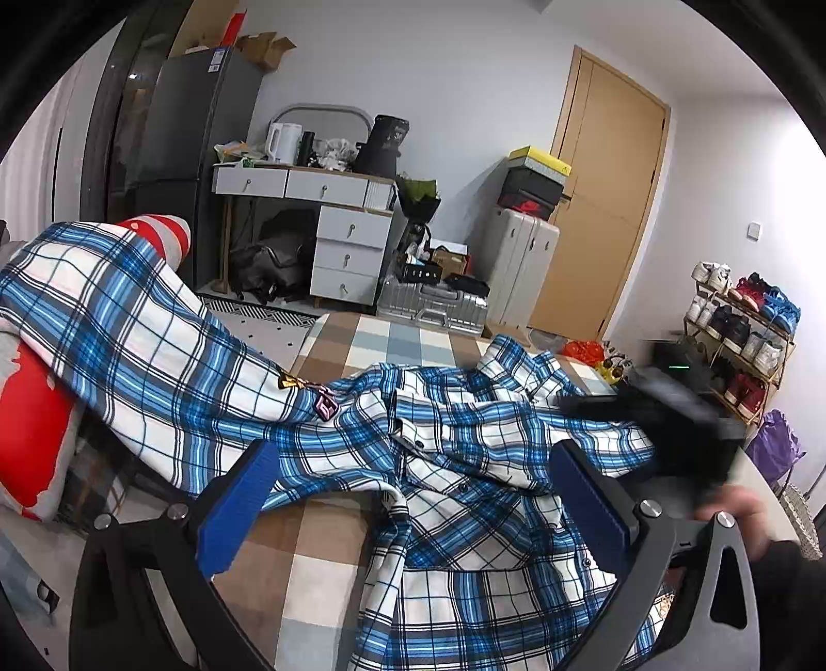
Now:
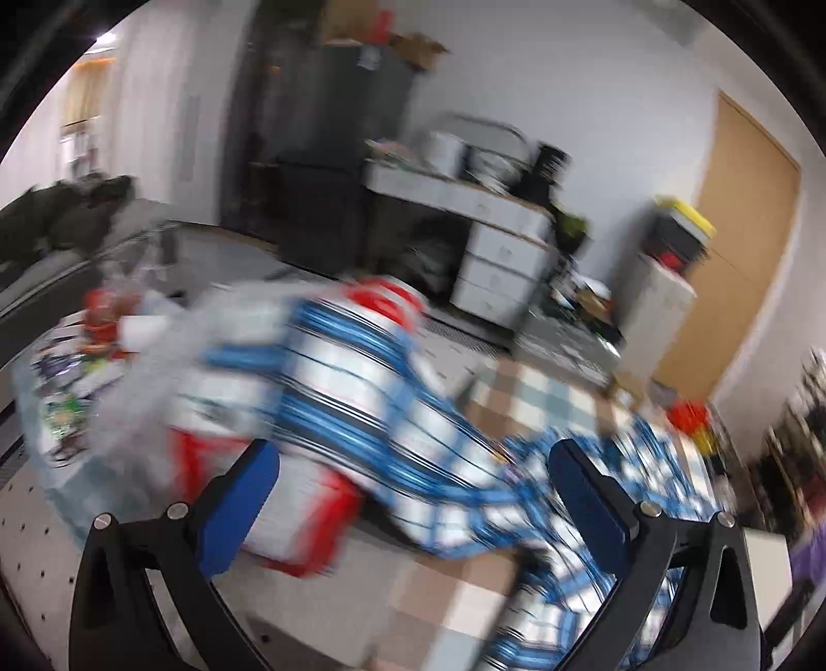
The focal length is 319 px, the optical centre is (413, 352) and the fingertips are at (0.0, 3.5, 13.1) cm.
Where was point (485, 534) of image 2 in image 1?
[293, 482]
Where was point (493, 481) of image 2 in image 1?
[295, 415]
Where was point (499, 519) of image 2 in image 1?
[318, 463]
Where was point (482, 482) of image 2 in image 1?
[274, 414]
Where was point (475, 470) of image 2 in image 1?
[258, 398]
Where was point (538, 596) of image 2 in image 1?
[396, 560]
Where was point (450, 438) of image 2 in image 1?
[205, 352]
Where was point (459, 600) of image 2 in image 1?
[299, 580]
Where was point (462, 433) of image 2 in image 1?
[226, 349]
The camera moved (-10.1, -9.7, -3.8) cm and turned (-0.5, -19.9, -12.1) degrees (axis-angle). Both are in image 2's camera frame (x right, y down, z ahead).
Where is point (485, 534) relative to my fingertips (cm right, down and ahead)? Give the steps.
Match in image 1: (293, 482)
Lens distortion: too large to triangulate
Estimated depth ≈ 29.4 cm
Right of the camera ≈ 7.7 cm
Down from the camera ≈ 19.5 cm
From the fingertips = (right, down, depth) − fingertips = (7.7, 19.5, 29.4) − (0.0, 3.5, 13.1) = (7.7, 16.0, 16.3) cm
Is that point where the fingertips would close? no
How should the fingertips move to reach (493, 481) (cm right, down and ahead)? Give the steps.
Match in image 1: (295, 415)
Lens distortion: too large to triangulate
Estimated depth ≈ 31.0 cm
Right of the camera ≈ 8.5 cm
Down from the camera ≈ 13.7 cm
From the fingertips = (right, down, depth) − fingertips = (8.5, 13.7, 31.0) − (0.0, 3.5, 13.1) = (8.5, 10.2, 17.9) cm
Is that point where the fingertips would close? no
